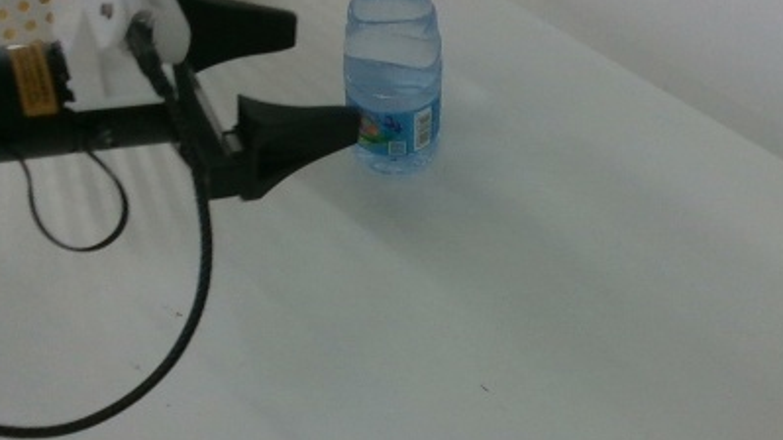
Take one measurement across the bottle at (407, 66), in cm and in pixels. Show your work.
True size ≈ 6.2 cm
Edges: (344, 66), (442, 66)
Apparent size = 442 - 344 = 98 px
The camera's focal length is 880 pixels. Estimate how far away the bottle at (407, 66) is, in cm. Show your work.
Depth = focal length · true size / apparent size = 880 · 6.2 / 98 = 55.7 cm
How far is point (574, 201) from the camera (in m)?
0.611
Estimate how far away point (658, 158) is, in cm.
64.3
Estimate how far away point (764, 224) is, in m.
0.615
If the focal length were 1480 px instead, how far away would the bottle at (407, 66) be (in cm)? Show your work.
Depth = focal length · true size / apparent size = 1480 · 6.2 / 98 = 93.6 cm
